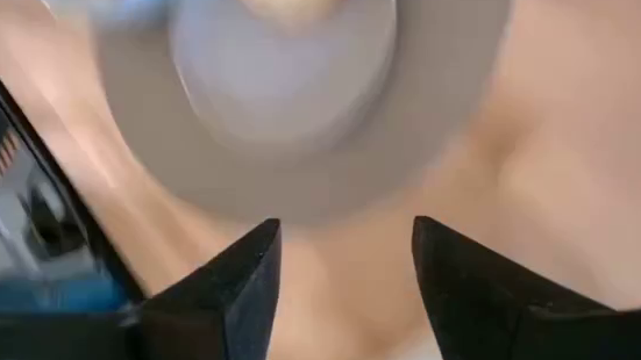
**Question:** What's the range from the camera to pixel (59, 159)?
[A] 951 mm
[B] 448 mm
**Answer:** [B] 448 mm

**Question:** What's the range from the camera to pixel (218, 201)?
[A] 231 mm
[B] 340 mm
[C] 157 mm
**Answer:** [B] 340 mm

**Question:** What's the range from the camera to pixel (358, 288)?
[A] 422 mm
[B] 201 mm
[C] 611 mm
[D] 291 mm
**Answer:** [D] 291 mm

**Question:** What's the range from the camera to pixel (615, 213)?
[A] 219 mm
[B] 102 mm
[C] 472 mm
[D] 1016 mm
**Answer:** [A] 219 mm

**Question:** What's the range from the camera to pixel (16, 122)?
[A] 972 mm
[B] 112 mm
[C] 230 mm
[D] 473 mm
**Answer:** [D] 473 mm

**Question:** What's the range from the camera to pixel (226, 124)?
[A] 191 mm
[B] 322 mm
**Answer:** [B] 322 mm

